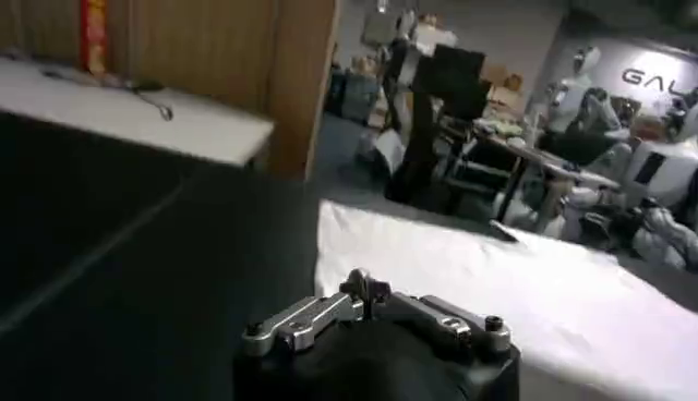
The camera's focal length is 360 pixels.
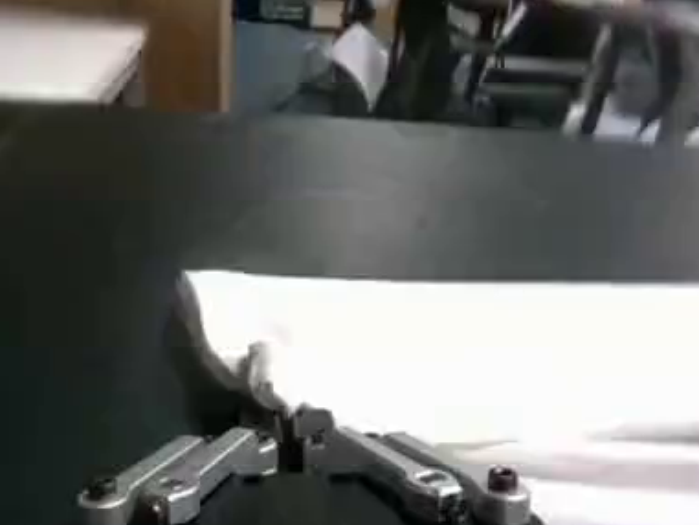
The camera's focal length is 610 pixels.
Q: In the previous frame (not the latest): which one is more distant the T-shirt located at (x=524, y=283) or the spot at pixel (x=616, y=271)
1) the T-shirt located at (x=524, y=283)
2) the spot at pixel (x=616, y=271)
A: 2
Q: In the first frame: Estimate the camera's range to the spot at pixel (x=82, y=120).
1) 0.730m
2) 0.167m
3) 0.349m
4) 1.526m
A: 1
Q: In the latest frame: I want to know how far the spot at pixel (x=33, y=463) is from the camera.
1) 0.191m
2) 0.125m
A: 1
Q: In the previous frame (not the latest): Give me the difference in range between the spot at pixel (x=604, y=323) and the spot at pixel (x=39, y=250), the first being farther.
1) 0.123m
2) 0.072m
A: 1
